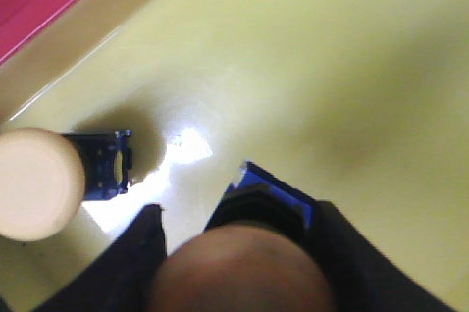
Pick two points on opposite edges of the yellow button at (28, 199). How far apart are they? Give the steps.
Physical span ≈ 4.0 cm
Edge pixels: (28, 128), (28, 240)
Apparent span = 240 - 128 = 112 px
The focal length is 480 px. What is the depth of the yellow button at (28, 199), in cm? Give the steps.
Depth = focal length · physical span / apparent span = 480 · 4.0 / 112 = 17.1 cm
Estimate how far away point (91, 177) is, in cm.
20.5
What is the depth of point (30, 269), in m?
0.25
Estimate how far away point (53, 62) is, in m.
0.24
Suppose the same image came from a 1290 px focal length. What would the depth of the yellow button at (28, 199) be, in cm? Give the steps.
Depth = focal length · physical span / apparent span = 1290 · 4.0 / 112 = 46.1 cm
